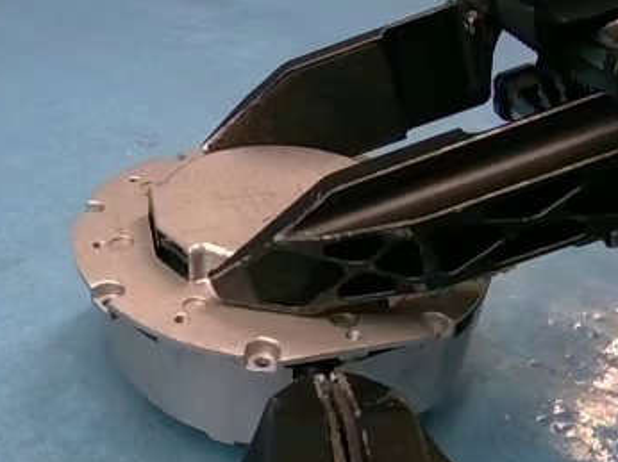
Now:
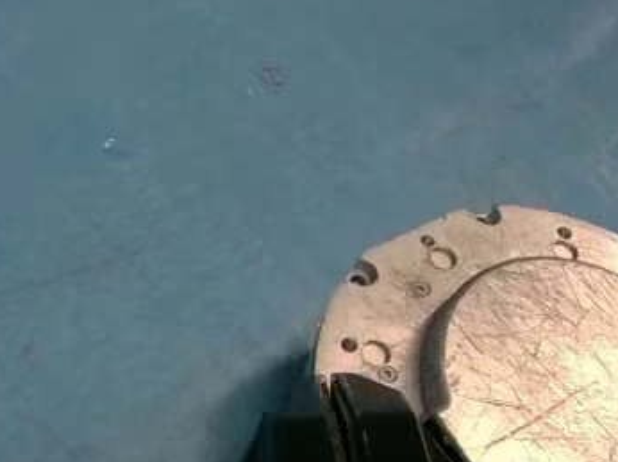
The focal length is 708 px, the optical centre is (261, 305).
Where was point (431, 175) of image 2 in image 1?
hidden
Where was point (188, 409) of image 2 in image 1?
[46, 342]
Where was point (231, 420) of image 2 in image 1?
[82, 345]
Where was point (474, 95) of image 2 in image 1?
hidden
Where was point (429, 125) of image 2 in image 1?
hidden
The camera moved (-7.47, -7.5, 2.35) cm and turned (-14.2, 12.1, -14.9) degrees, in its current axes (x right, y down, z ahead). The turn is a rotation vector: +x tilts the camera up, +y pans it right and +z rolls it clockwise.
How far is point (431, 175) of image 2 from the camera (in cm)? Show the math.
Same point in image 1: hidden, so can't triangulate
Estimated depth ≈ 21.7 cm
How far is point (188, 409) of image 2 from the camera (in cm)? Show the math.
Same point in image 1: (46, 342)
Lens distortion: small
Without the rotation = (46, 342) rotated by (14.2, -12.1, 14.9) degrees = (-118, 75)
Parallax in y = 75 − 409 = -334 px
Pixels from centre = 75 − 305 = -230 px
Depth = (focal length × move down − pixels from centre × move ahead) ÷ parallax = (708 × (-7.5) − (-230) × 2.35) ÷ (-334) = (-5310 − (-540.5)) ÷ (-334) = -4769.5 ÷ (-334) = 14.3 cm
